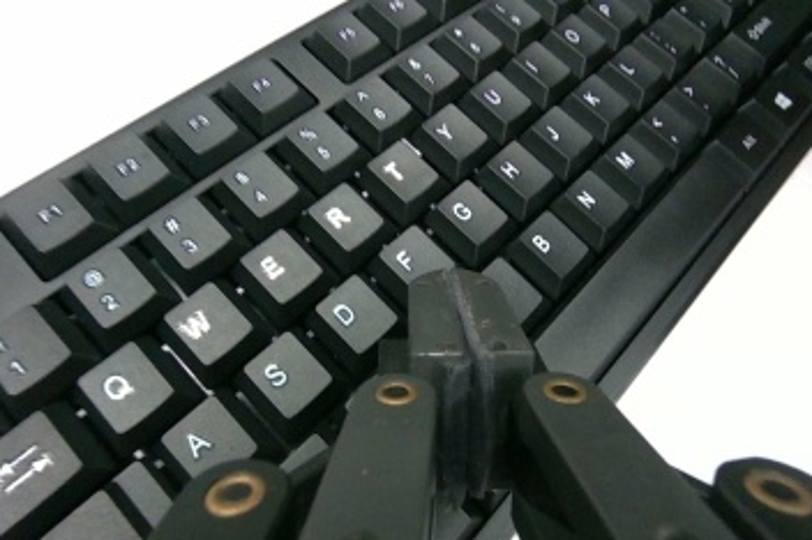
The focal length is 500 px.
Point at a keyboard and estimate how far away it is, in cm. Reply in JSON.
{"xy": [26, 347], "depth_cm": 9.5}
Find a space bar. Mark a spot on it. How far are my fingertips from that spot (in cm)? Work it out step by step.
Where the fingertips would meet: at (450, 310), depth ≈ 11.4 cm
Space bar: at (594, 328), depth ≈ 11.7 cm
Ahead = object depth - fingertip depth = 11.7 - 11.4 = 0.3 cm
Right of the fingertips ≈ 3.4 cm
Down from the fingertips ≈ 0.5 cm
Total distance = √(ahead² + right² + down²) = √(0.3² + 3.4² + 0.5²) = 3.4 cm
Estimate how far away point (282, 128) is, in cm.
12.7
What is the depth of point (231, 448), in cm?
9.4
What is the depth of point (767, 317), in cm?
14.5
